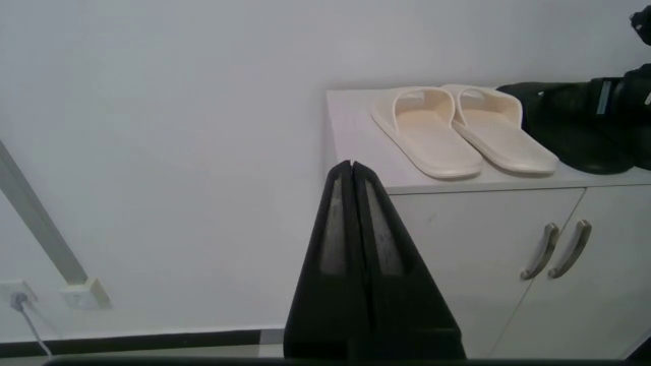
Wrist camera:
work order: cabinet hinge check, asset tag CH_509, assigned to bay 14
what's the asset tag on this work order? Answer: the asset tag is CH_509.
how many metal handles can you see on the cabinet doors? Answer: there are two metal handles.
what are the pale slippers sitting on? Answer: the top of the white cabinet
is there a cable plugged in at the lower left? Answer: yes, a cable is plugged in near the floor on the left.
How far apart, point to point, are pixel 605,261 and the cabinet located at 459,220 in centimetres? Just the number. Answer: 23.0
